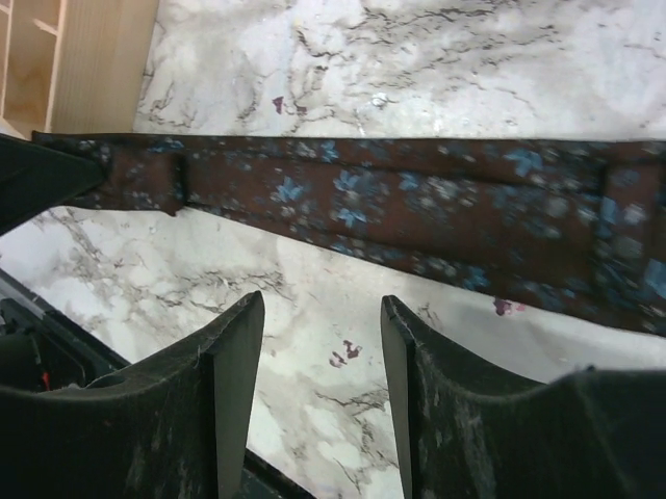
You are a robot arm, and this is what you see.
I need to center on the wooden compartment box at (73, 54). Shift left or right? Left.
Along the gripper's pointing direction, how far is the fingertip plane from the wooden compartment box at (73, 54)? I need it in cm. Roughly is fine. Say it as you would aloud. Seventeen centimetres.
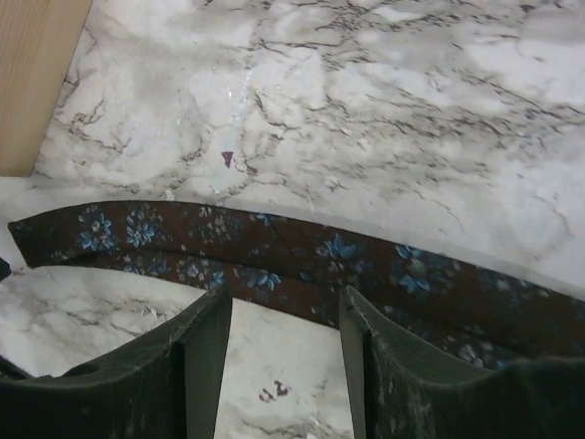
Along the gripper's pointing direction, how far is the fingertip plane from the fabric at (280, 263)? I need it in cm. Roughly is fine. Say it as you would aloud. Five centimetres.
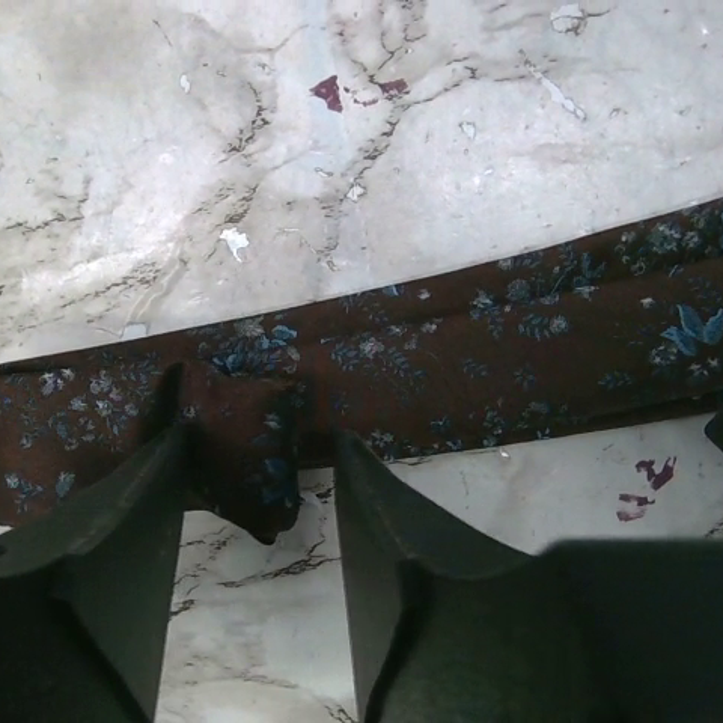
Along the gripper's pointing direction, how far is the fingertip plane from the fabric at (621, 327)? I need it in cm. Roughly is fine. Say it as you would aloud. Two centimetres.
